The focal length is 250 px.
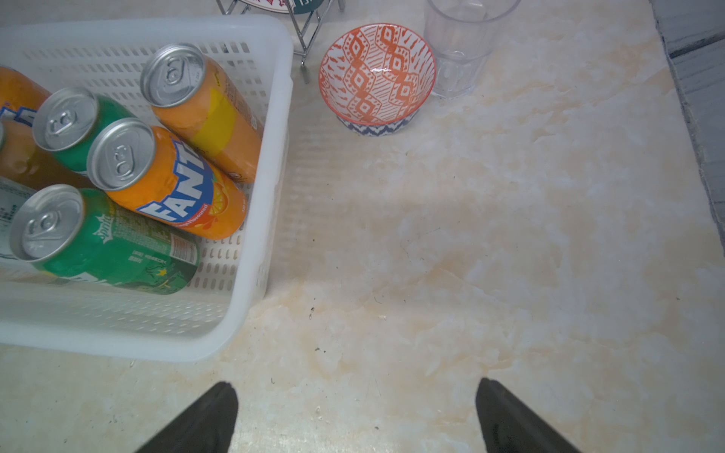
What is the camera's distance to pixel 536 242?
249 mm

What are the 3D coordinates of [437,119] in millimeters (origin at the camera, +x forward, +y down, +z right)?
(291, -126, 91)

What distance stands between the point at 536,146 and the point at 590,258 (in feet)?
0.386

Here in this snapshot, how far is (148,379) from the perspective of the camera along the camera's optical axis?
258 millimetres

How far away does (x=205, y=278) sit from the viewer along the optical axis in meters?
0.271

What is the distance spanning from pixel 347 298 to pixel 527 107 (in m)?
0.279

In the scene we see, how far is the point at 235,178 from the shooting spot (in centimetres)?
27.1

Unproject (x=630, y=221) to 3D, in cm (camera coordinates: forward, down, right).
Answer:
(24.4, -1.5, 26.3)

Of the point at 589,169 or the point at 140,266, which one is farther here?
the point at 589,169

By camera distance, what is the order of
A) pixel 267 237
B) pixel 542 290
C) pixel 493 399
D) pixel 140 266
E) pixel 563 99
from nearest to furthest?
pixel 493 399 < pixel 267 237 < pixel 140 266 < pixel 542 290 < pixel 563 99

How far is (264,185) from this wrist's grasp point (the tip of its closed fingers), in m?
0.134

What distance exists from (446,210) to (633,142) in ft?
0.665

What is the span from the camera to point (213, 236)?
25.7 centimetres

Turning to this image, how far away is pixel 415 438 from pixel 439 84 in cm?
33.0

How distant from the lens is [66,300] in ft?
0.724

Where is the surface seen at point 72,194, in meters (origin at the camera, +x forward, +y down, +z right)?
(0.176, -0.028, -0.198)

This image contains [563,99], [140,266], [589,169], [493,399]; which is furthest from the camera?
[563,99]

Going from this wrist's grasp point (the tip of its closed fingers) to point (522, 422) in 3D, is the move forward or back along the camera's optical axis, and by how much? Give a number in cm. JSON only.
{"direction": "back", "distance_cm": 2.6}

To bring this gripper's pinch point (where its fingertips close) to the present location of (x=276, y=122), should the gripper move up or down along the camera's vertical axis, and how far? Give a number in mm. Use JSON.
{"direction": "up", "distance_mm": 130}

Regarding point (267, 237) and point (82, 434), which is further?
point (82, 434)

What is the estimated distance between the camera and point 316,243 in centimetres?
27.2

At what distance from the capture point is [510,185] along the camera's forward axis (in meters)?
0.265

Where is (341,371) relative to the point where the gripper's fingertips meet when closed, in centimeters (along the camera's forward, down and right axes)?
(14.5, 6.8, -1.7)

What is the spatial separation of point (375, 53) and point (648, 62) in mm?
302

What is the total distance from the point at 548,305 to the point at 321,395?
22.5cm

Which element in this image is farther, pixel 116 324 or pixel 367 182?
pixel 367 182

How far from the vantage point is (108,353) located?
0.162 m
